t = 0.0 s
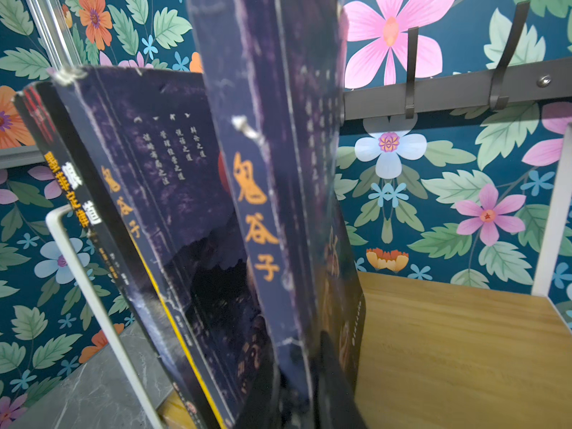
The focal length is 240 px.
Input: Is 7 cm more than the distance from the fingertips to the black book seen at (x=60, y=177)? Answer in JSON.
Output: {"estimate": false}
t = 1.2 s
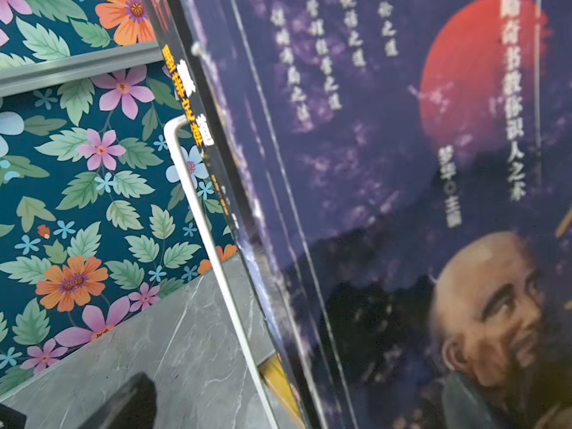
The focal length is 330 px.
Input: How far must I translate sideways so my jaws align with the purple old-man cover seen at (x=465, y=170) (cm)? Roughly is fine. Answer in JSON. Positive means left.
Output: {"left_cm": -5}
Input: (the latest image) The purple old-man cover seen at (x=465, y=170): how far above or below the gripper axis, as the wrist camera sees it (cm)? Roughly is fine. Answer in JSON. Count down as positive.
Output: {"down_cm": -5}
